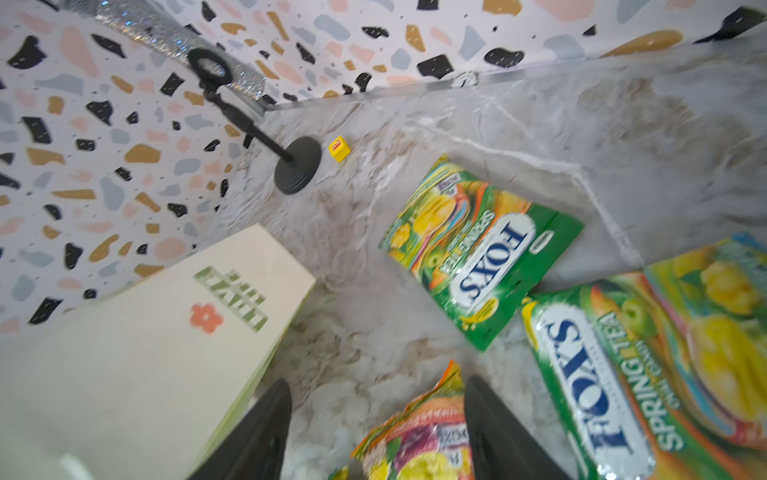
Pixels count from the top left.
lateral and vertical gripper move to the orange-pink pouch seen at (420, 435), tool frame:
3.6 cm to the right, 14.5 cm down
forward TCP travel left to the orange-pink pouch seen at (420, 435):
6.5 cm
